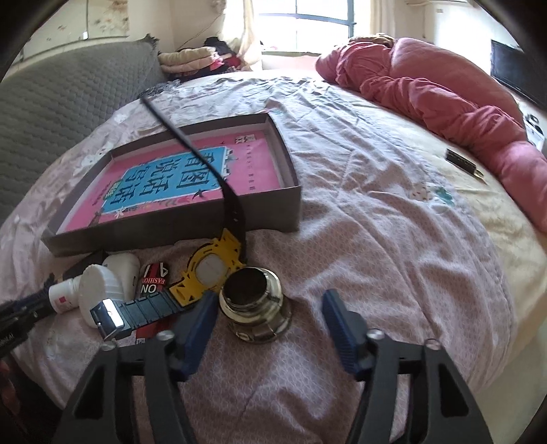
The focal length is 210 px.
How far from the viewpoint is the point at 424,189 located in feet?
0.67

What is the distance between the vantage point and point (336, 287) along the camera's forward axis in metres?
0.13

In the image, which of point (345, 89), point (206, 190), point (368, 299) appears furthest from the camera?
point (345, 89)

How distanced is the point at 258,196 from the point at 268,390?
12.0cm

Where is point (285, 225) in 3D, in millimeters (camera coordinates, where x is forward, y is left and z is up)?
(164, -11, 11)

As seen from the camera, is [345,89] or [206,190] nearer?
[206,190]

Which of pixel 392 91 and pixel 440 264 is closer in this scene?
pixel 440 264

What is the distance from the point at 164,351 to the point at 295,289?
0.09m

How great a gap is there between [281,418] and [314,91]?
728mm

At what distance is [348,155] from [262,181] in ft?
0.45

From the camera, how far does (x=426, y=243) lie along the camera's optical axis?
5.90 inches

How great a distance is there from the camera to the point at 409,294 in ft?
0.40

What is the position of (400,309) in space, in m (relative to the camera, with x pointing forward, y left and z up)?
(0.116, -0.086, -0.047)

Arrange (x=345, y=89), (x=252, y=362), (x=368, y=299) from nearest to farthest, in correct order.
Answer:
(x=252, y=362)
(x=368, y=299)
(x=345, y=89)

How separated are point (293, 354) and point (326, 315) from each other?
0.03 metres

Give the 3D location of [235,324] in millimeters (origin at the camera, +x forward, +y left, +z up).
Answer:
(108, 20, -47)

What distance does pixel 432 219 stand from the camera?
158 mm

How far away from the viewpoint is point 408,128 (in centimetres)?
39.5

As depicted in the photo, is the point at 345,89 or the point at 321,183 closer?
the point at 321,183

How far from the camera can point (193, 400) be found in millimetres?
85

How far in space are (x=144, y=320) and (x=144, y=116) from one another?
0.67 metres

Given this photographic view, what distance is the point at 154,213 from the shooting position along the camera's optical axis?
0.452 ft

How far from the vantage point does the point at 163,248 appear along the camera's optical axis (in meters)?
0.16
